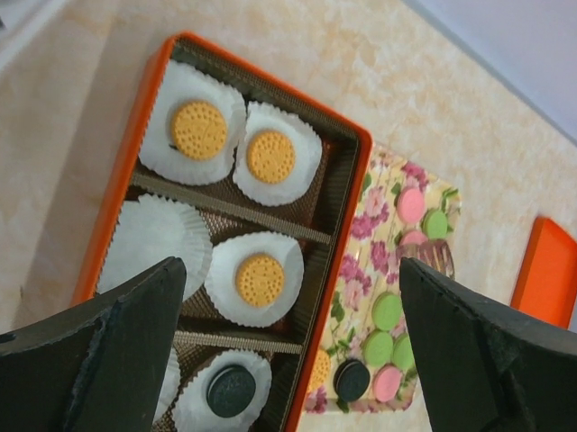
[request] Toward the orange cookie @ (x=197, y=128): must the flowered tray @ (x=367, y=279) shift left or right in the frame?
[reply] left
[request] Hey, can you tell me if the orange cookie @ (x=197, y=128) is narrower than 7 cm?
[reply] Yes
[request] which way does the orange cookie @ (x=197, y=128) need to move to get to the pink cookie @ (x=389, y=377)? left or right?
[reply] right
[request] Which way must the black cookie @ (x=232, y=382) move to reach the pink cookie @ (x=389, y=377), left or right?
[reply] right
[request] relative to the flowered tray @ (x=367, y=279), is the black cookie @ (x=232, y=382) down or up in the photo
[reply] down
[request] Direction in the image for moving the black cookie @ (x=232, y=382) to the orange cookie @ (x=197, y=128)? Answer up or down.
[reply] up
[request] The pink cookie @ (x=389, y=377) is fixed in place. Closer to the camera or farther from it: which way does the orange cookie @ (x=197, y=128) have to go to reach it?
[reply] farther
